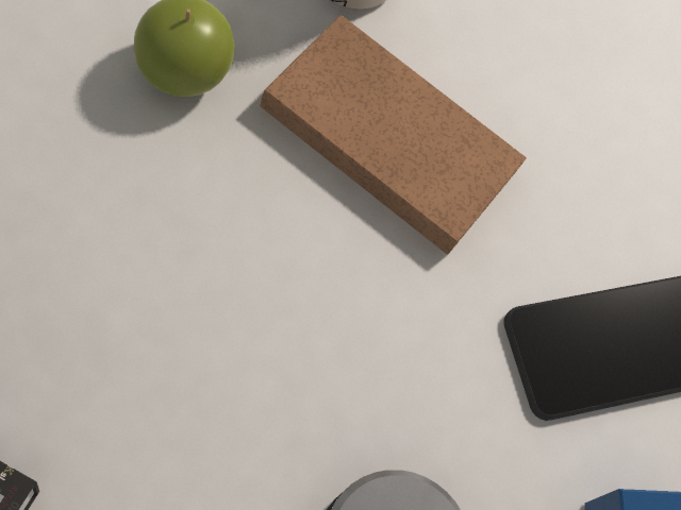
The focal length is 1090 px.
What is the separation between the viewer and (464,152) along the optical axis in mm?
720

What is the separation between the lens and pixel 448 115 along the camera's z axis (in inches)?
28.70

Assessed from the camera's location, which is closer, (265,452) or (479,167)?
(265,452)

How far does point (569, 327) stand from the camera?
2.304 ft

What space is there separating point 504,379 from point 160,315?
0.719ft

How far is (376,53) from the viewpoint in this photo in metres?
0.736

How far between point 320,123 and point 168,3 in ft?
0.402

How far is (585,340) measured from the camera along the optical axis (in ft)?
2.300

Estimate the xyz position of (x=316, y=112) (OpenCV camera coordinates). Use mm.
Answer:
(-16, -93, 710)

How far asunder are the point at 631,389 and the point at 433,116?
0.218 m

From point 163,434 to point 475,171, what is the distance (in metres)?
0.263

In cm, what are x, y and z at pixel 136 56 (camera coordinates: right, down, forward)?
(-12.9, -12.6, 68.7)

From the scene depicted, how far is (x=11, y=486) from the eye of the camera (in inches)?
22.67

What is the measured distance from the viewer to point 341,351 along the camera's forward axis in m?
0.674

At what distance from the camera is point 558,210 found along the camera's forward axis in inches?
29.27

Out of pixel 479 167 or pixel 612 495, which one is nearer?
pixel 612 495
